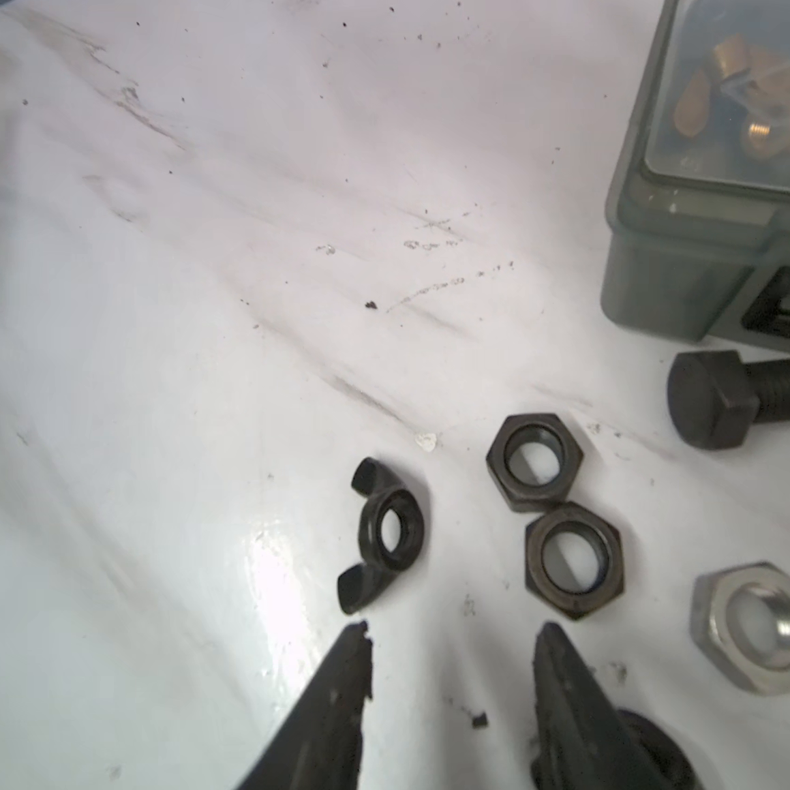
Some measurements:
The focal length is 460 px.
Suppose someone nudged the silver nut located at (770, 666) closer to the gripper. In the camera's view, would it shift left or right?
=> left
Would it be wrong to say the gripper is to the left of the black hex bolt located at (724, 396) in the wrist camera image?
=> no
